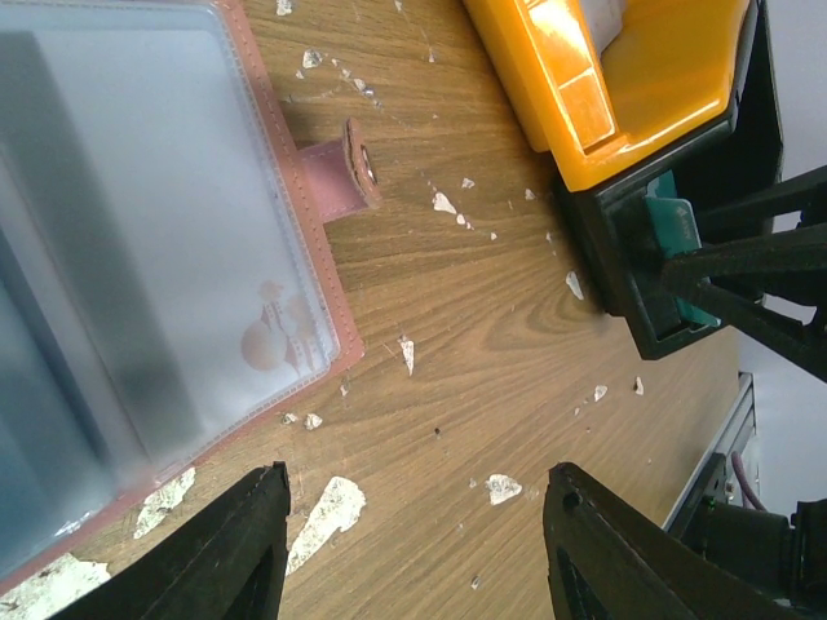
Where should a robot be, left or right of the teal credit card at x=669, y=212, to pull it away from the side edge of the picture it's nearest? -> left
To set a sponge in the same half of the image as the teal credit card at x=669, y=212, should the robot put it in the right or left half? -> right
